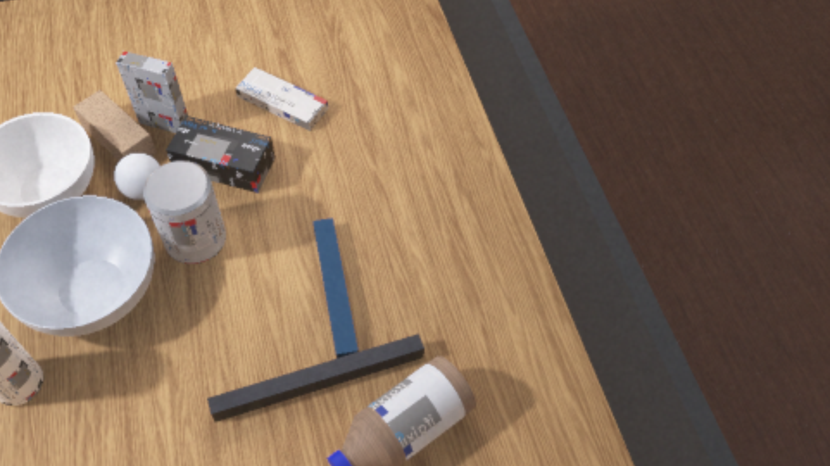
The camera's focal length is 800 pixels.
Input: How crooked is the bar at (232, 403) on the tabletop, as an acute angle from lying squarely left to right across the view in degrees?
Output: 20
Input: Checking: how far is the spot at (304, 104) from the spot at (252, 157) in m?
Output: 0.127
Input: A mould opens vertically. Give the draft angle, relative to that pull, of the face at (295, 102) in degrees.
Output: 90
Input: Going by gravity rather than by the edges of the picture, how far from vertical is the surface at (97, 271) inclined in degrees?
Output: 90
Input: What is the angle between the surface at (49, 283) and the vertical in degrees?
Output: 60
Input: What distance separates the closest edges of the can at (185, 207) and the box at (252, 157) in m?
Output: 0.049
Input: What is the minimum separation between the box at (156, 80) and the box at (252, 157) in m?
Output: 0.012
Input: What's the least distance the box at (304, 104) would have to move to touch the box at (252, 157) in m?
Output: 0.061
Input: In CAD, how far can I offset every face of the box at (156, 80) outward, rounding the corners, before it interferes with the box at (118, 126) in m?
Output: 0.014
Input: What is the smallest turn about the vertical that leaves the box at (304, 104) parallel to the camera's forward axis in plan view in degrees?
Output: 64
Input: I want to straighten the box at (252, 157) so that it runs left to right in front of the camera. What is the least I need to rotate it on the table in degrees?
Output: 16
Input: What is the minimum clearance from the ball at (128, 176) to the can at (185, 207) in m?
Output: 0.039
